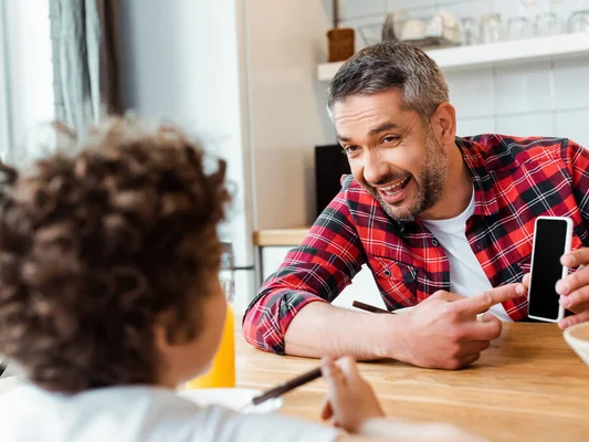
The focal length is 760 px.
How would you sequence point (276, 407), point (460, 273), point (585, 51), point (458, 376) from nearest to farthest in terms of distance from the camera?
point (276, 407), point (458, 376), point (460, 273), point (585, 51)

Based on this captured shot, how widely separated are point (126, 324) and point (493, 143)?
1.35 meters

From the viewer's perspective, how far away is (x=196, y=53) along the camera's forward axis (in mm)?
2764

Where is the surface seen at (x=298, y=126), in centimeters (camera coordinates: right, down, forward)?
(2, -37, 301)

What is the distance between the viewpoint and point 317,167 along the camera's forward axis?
3.00 meters

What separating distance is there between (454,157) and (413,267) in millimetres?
273

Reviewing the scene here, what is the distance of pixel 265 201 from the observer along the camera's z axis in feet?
9.17

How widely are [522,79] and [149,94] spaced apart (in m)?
1.43

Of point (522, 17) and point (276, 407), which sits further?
point (522, 17)

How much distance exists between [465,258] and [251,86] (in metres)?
1.33

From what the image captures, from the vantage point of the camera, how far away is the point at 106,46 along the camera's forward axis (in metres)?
2.66

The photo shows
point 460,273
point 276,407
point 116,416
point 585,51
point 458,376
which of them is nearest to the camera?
point 116,416

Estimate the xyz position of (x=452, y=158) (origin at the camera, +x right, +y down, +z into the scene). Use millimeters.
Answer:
(351, -139, 1691)

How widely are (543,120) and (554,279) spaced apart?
73.1 inches

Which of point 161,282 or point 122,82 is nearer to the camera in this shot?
point 161,282

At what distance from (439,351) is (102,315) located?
608 millimetres

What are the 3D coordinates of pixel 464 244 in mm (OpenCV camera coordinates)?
(372, 52, 1662)

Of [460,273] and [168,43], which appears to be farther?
[168,43]

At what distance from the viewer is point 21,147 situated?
0.63m

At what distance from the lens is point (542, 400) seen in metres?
0.86

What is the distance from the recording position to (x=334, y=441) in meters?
0.53

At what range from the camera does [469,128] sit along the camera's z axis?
304 cm

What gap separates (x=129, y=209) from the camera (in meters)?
0.53
